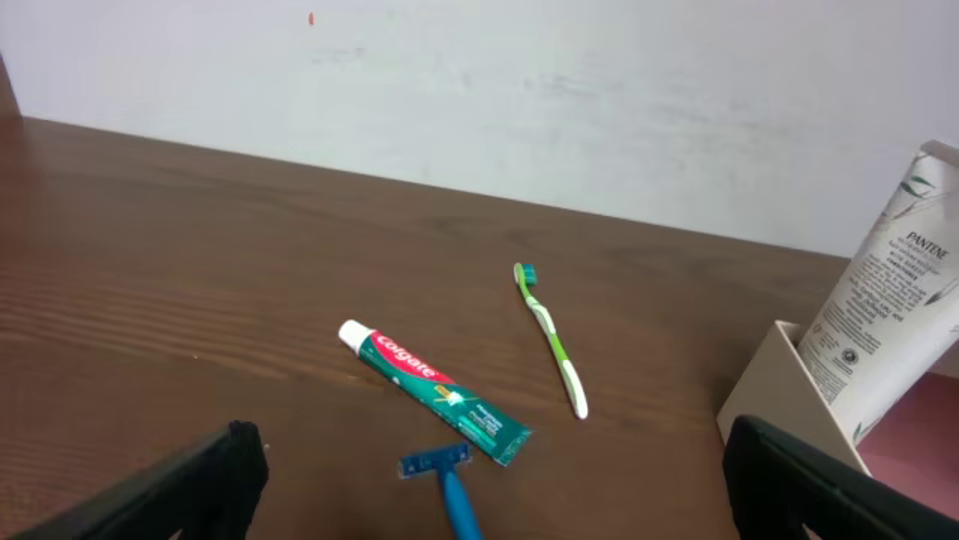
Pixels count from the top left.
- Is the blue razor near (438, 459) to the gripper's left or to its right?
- Left
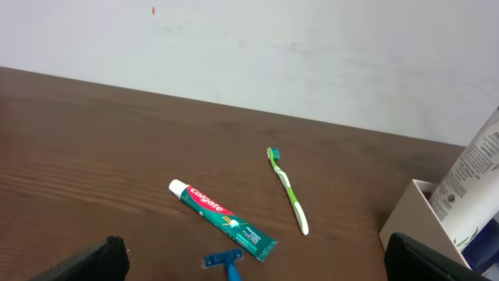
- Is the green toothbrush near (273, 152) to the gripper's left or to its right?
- Right
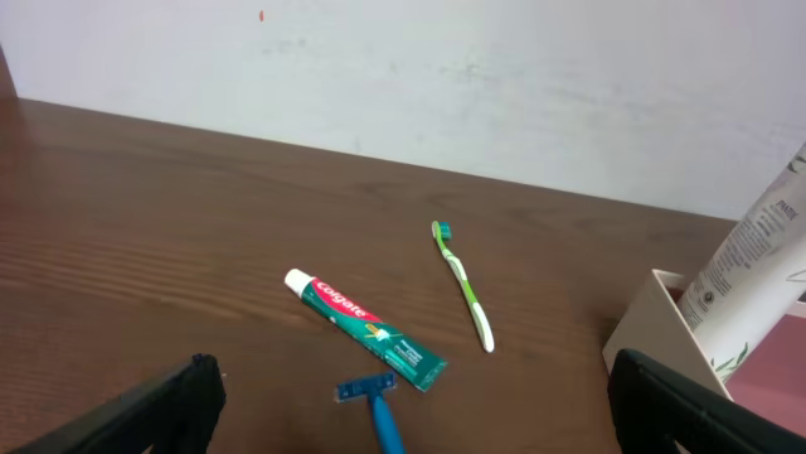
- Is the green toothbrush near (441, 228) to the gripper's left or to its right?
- Right
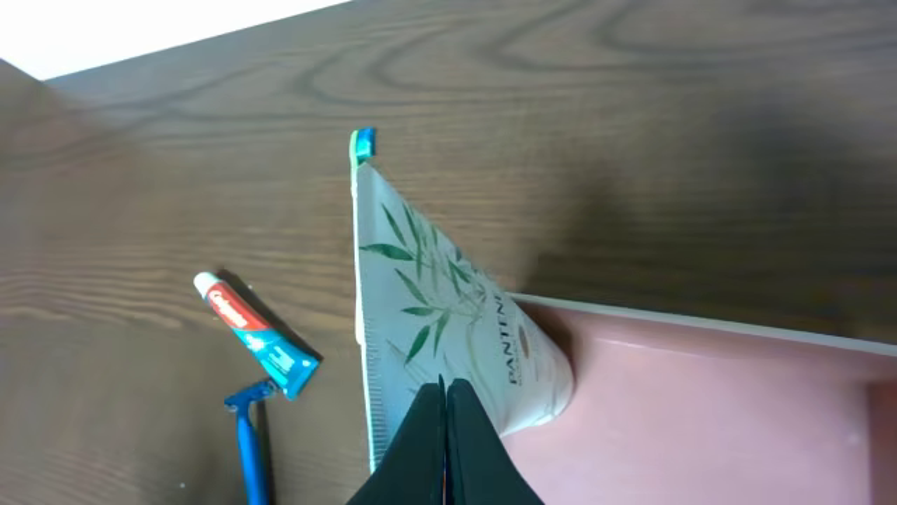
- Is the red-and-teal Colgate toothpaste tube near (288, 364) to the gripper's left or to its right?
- Left
